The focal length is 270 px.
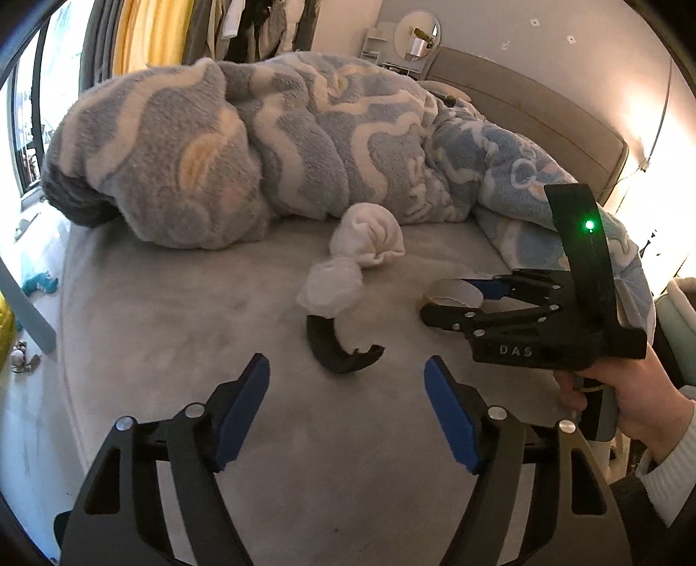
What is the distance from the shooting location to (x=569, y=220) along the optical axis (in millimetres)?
97

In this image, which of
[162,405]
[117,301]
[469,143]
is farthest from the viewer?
[469,143]

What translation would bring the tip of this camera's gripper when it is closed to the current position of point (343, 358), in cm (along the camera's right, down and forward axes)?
(-0.1, 0.6, 2.2)

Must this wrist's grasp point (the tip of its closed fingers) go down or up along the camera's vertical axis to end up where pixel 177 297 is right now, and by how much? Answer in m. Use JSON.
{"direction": "up", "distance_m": 0.029}

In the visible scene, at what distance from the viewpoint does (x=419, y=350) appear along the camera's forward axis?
18.0 cm

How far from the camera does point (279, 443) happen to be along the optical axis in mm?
113

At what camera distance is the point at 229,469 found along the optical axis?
0.316 ft

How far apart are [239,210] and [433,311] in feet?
0.540

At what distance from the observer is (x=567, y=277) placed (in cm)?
16.5

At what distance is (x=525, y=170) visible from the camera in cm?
25.3

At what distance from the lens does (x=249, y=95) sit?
0.577 ft

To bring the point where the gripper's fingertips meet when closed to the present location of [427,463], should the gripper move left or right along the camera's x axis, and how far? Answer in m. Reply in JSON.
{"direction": "right", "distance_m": 0.044}

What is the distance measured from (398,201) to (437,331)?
0.144 meters

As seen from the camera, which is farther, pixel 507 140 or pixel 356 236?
pixel 507 140

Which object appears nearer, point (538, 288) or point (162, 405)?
point (162, 405)

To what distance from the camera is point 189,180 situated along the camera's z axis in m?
0.134

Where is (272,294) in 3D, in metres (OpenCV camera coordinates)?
(-0.052, 0.004, 0.186)

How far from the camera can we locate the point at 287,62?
0.212m

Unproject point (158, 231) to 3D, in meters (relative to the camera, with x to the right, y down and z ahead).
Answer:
(-0.127, -0.039, 0.146)

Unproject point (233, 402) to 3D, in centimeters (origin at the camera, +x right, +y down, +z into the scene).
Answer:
(-3.5, 3.5, 7.3)

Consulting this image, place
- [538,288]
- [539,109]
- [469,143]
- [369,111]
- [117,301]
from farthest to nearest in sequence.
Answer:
[539,109]
[469,143]
[369,111]
[538,288]
[117,301]

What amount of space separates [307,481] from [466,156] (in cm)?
38.7

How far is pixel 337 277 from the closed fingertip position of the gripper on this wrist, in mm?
56

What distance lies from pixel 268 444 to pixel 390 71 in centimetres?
44.1

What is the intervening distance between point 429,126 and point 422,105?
0.149 ft

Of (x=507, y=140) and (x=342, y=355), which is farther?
(x=507, y=140)

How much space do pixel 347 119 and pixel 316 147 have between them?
6.1cm
